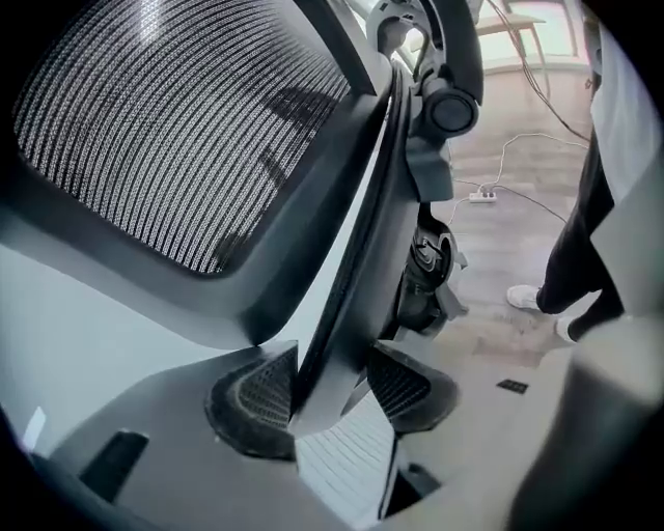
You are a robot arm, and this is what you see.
> whether point (461, 189) is farther from the viewer than point (468, 316)
Answer yes or no.
Yes.
> How far does point (442, 218) sit from point (469, 179)?
42.8 centimeters.
> Which object lies further away from the lens, point (442, 218) or point (467, 341)?
Point (442, 218).
> From this vantage point, how far off is point (469, 179)?
90.6 centimeters.
